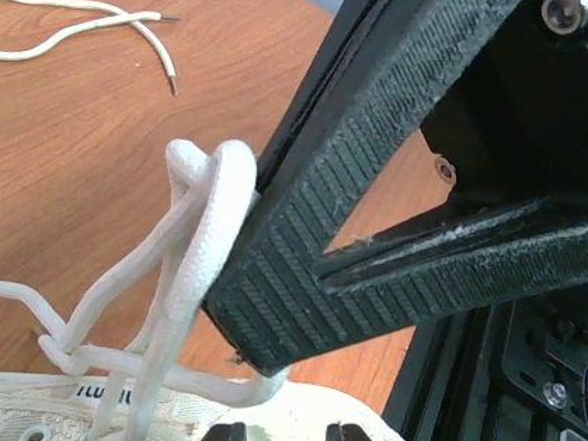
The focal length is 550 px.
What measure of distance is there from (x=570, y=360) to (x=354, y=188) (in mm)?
316

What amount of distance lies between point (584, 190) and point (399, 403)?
8.37 inches

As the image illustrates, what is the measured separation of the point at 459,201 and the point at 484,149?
1.4cm

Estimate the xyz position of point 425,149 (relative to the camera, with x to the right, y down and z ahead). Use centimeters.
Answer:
(11.1, -5.9, 47.1)

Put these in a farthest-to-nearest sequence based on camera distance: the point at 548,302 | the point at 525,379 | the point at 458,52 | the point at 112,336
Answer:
the point at 548,302 → the point at 525,379 → the point at 112,336 → the point at 458,52

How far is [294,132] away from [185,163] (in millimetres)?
17

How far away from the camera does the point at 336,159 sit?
74mm

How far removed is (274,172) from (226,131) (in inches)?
11.86

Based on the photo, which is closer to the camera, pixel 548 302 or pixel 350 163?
pixel 350 163

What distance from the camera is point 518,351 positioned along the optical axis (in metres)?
0.322

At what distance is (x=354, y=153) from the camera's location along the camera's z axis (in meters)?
0.074

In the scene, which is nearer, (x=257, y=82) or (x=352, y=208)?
(x=352, y=208)

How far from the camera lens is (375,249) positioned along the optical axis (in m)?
0.085

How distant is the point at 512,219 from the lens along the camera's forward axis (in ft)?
0.298

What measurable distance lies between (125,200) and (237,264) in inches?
9.47

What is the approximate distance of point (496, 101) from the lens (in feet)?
0.338

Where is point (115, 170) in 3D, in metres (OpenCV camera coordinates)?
(-0.101, -0.028, 0.311)

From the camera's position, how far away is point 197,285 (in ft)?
0.243

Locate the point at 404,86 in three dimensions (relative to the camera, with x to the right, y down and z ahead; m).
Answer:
(0.014, -0.017, 0.073)

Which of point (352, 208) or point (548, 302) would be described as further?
point (548, 302)

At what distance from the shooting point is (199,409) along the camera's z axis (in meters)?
0.164

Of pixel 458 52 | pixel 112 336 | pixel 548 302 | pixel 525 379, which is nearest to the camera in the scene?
pixel 458 52

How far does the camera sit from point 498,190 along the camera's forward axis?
107 mm
